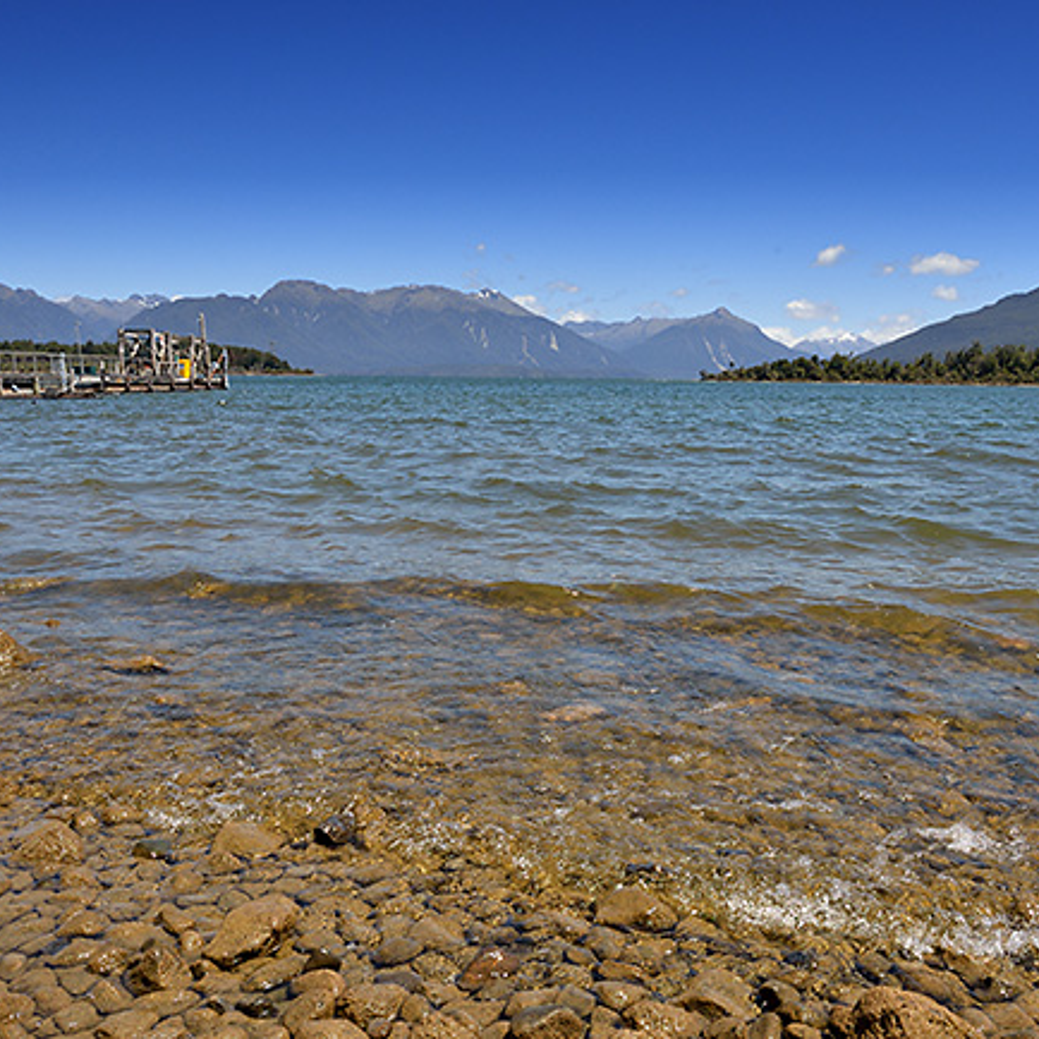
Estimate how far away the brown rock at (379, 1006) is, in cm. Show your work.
Edge pixels: (341, 1009), (409, 996)
Physical span: about 25.0 cm
Span in the image = sqrt((409 - 341)^2 + (1009 - 996)^2) = 69 px
Focal length: about 820 px
Distance = focal length * physical span / span in the image = 820 * 25.0 / 69 = 297.1 cm
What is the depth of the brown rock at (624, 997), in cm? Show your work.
Edge pixels: (594, 992), (648, 992)
Physical span: about 20.1 cm
Span in the image = 648 - 594 = 54 px
Distance = focal length * physical span / span in the image = 820 * 20.1 / 54 = 305.2 cm
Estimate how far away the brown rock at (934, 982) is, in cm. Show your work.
Edge pixels: (894, 965), (974, 1000)
Physical span: about 34.7 cm
Span in the image = sqrt((974 - 894)^2 + (1000 - 965)^2) = 87 px
Distance = focal length * physical span / span in the image = 820 * 34.7 / 87 = 327.1 cm
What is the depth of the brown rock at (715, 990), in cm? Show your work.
Edge pixels: (685, 985), (755, 1011)
Physical span: about 28.0 cm
Span in the image = sqrt((755 - 685)^2 + (1011 - 985)^2) = 75 px
Distance = focal length * physical span / span in the image = 820 * 28.0 / 75 = 306.1 cm
